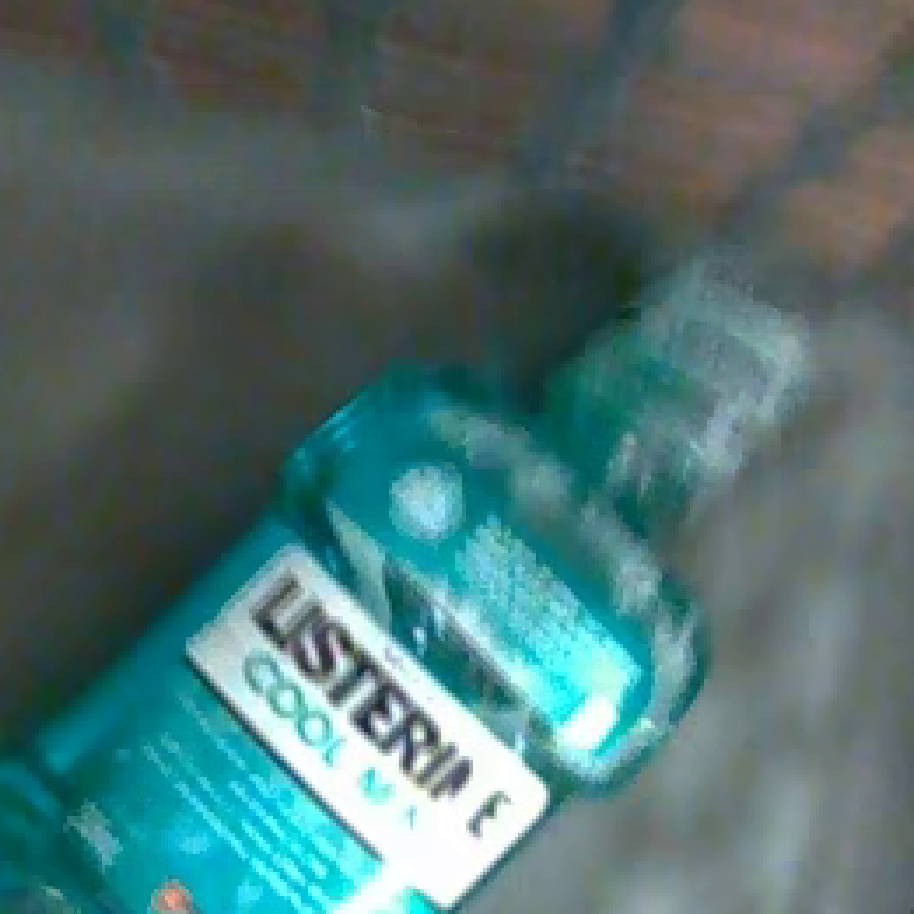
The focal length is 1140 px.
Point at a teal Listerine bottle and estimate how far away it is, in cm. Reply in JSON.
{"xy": [145, 905], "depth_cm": 16.6}
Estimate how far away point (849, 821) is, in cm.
21.0
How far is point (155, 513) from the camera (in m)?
0.200
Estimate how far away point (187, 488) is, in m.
0.200
